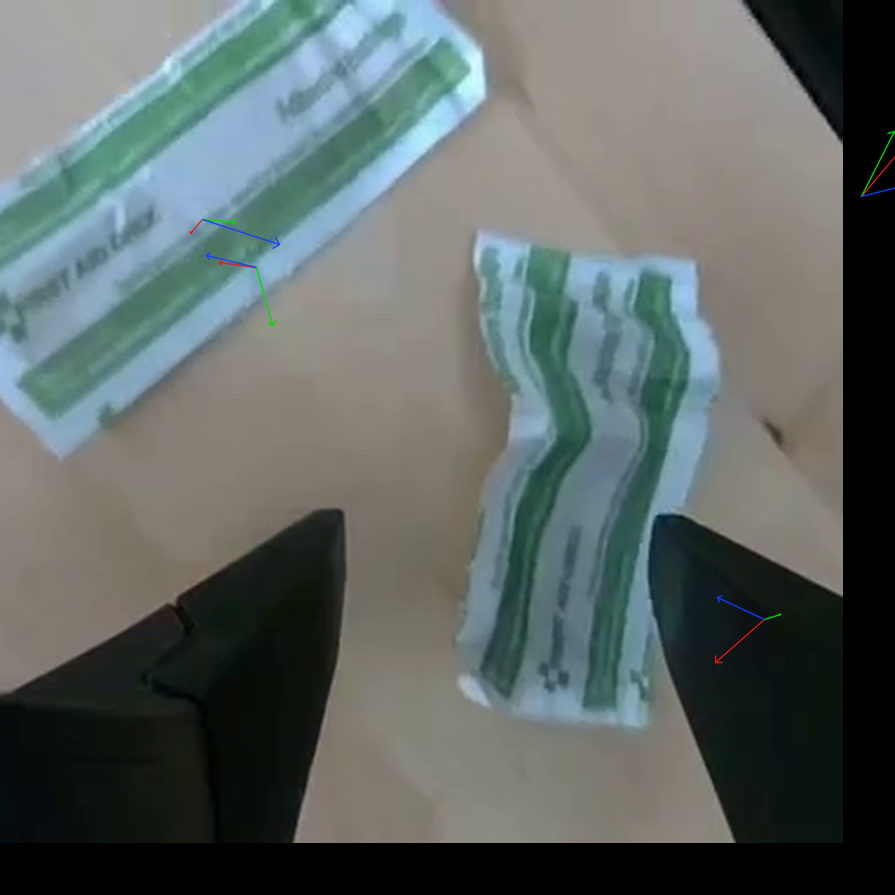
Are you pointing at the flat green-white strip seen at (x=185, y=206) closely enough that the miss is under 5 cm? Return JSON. {"answer": false}
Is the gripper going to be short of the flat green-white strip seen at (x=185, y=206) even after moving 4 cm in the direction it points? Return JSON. {"answer": false}
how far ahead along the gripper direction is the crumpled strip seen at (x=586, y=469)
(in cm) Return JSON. {"answer_cm": 1.7}
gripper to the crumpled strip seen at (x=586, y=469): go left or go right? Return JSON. {"answer": "right"}
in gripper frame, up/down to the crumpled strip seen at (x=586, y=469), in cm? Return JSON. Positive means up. {"up_cm": 0.7}
